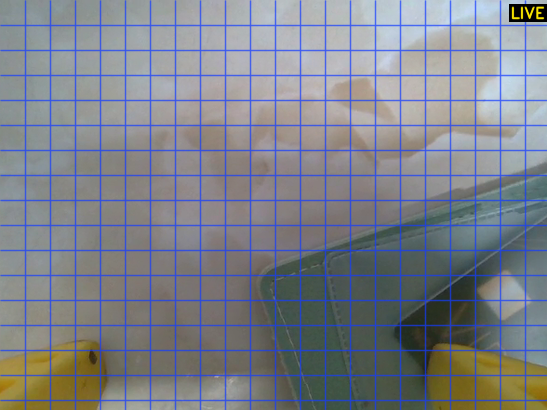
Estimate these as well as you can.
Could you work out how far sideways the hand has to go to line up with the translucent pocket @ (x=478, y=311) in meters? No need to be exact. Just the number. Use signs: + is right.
0.05

